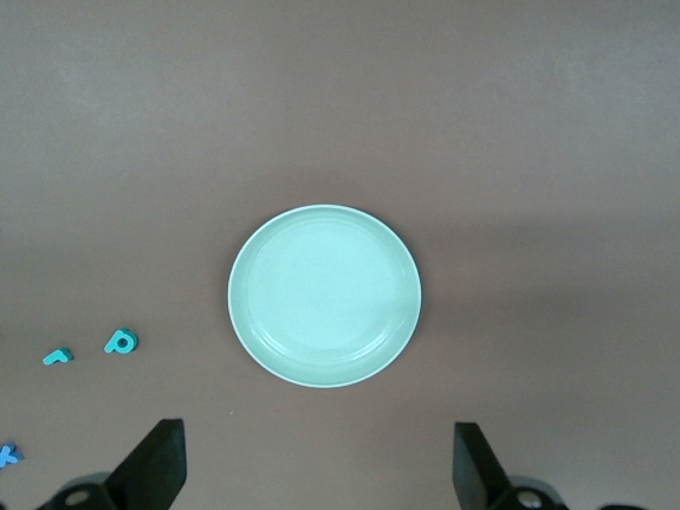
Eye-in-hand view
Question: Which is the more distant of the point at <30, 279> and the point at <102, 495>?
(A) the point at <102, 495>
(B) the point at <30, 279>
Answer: (B)

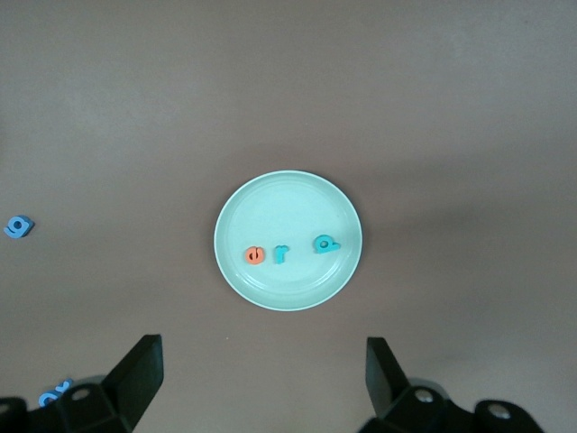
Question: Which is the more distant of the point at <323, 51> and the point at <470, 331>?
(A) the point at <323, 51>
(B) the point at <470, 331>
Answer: (B)

